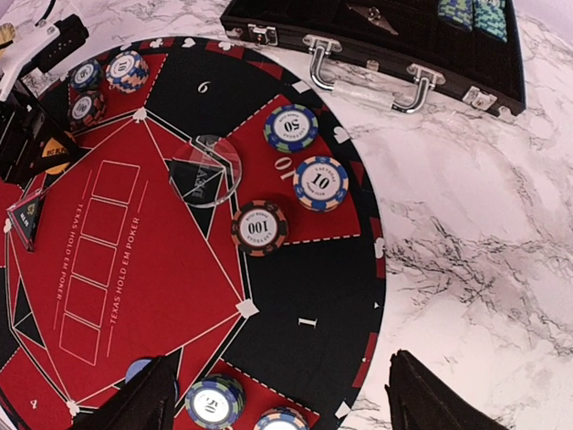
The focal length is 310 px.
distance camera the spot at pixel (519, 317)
211 mm.
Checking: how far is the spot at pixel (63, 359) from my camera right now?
222 mm.
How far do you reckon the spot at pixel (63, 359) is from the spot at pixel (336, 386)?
246 mm.
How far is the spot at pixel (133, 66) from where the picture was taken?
257 mm.
